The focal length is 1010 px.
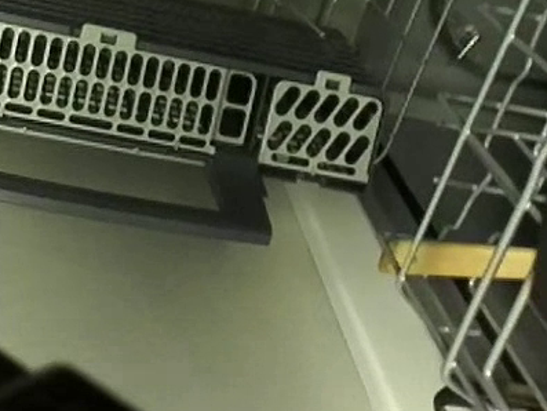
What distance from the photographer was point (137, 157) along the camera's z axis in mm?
836

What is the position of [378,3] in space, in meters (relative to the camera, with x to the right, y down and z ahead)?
(0.097, -0.193, 0.982)

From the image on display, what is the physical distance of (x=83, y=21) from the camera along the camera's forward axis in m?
0.748

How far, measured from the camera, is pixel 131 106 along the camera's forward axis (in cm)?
76.0

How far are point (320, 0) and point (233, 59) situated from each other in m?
0.225

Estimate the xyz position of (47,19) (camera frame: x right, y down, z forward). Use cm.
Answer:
(-16.5, -13.6, 72.1)

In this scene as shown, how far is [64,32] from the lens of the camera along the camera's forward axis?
0.721m

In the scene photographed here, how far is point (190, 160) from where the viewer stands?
795 millimetres

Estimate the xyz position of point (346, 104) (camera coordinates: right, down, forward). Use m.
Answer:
(0.054, -0.079, 0.802)

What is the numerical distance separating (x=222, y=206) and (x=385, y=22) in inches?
13.09

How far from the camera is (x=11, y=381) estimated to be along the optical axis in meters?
0.095

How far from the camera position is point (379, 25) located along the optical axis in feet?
3.261

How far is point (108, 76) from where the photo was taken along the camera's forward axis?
0.744 meters

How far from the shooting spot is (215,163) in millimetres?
795
